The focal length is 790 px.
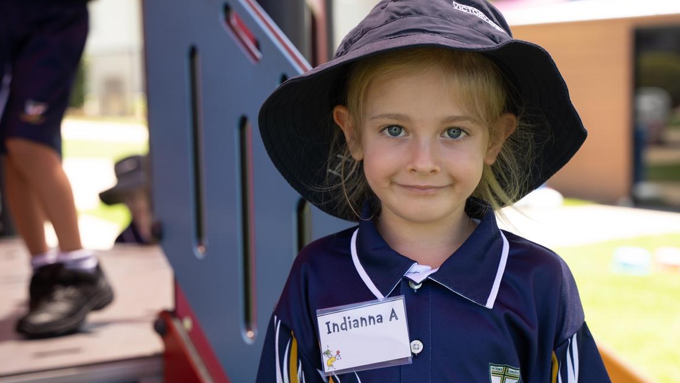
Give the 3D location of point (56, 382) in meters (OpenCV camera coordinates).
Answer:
(-0.79, 0.53, 2.21)

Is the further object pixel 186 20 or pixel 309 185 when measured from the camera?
pixel 186 20

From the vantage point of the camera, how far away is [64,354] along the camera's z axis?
92.0 inches

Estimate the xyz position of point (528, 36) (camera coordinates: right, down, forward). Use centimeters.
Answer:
(298, -244, 1245)

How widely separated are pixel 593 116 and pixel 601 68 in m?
0.82

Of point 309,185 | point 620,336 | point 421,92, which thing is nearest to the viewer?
point 421,92

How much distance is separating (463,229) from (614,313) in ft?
18.1

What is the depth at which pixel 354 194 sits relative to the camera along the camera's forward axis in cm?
138

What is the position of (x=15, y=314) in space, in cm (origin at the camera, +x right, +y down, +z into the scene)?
(-116, 44, 282)

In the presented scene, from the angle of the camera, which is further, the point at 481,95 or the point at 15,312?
the point at 15,312

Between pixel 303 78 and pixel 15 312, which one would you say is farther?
pixel 15 312

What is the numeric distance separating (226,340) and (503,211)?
0.93 meters

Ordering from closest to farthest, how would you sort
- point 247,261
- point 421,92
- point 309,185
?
point 421,92 < point 309,185 < point 247,261

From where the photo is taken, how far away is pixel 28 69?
95.6 inches

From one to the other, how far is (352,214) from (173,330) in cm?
111

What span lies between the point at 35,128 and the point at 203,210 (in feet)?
2.11

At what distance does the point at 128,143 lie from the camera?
1707 cm

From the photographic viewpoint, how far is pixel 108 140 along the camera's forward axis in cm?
1754

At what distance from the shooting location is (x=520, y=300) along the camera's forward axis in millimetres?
1146

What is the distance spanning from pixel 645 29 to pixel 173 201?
11494mm

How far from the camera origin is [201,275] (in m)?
2.16

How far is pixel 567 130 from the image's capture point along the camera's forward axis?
1.29 meters

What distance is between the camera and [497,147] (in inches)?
50.1
